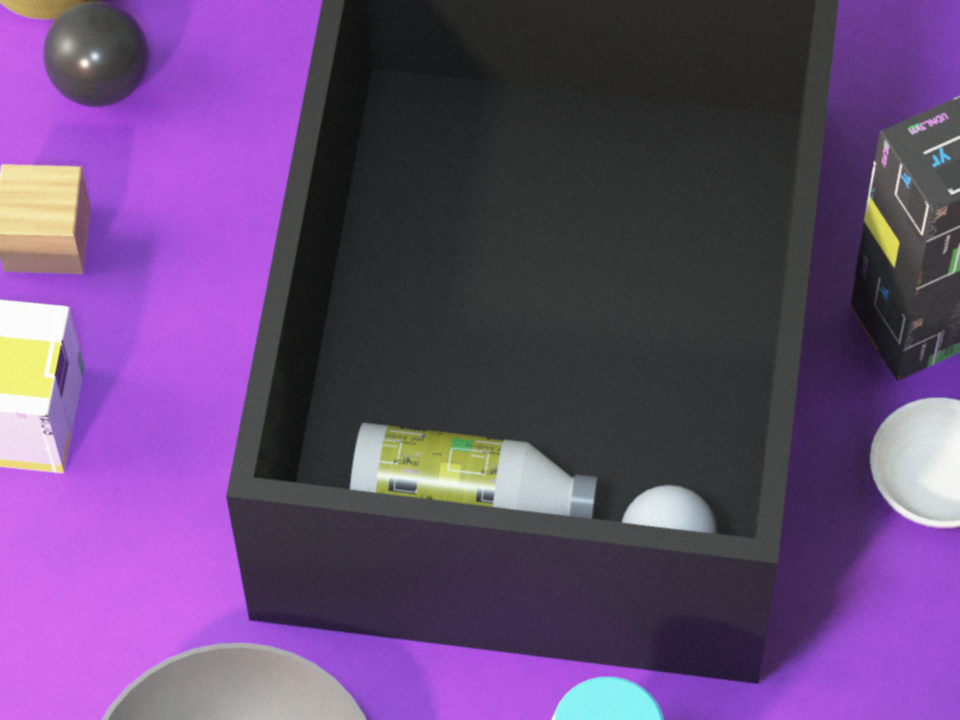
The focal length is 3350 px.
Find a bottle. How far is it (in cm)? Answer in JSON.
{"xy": [467, 471], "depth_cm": 193.9}
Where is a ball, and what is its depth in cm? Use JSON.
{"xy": [95, 54], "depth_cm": 207.9}
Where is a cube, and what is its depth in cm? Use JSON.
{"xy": [43, 219], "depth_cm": 203.8}
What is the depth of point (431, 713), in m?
1.937
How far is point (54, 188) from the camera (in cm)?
204.8
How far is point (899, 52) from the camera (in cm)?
214.4
